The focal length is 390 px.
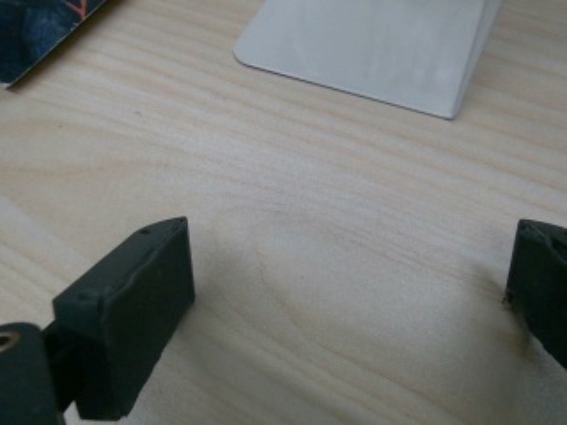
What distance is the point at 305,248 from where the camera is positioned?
108mm

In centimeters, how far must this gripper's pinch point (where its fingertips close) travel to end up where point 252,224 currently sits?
2.7

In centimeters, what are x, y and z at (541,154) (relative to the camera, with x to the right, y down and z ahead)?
(8.3, -1.9, 11.7)

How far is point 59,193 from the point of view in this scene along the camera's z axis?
0.407 feet

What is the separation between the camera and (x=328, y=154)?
123 mm

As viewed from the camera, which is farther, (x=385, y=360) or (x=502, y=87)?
(x=502, y=87)

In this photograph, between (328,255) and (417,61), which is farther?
(417,61)

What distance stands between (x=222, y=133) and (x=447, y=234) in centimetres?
7.9

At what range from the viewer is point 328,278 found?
104 mm

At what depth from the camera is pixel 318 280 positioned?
10.4 cm

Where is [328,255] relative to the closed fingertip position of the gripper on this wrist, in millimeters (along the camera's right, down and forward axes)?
(-5, 6, -4)

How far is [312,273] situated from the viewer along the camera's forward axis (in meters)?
0.105

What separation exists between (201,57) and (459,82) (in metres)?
0.097

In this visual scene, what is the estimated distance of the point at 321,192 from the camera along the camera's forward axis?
117 millimetres

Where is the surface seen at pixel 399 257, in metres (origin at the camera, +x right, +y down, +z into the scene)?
(0.032, 0.013, 0.105)

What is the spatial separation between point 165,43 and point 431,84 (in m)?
0.104

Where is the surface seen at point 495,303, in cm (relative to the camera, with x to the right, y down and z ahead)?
(5.5, 2.4, 9.6)

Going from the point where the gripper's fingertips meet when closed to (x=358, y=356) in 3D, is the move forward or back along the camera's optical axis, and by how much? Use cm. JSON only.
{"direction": "back", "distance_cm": 1.8}

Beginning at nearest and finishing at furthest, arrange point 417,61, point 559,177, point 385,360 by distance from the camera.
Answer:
point 385,360, point 559,177, point 417,61

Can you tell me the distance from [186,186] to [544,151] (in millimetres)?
115

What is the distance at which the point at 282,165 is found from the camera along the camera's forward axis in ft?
0.403

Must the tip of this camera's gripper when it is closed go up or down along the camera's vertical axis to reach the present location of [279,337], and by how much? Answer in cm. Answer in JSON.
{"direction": "down", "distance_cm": 2.5}

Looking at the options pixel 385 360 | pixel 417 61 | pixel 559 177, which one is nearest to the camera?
pixel 385 360

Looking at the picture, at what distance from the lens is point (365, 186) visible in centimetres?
11.7

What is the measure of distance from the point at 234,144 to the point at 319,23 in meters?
0.067

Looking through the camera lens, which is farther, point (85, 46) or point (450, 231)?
point (85, 46)

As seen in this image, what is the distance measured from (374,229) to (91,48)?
0.432 ft
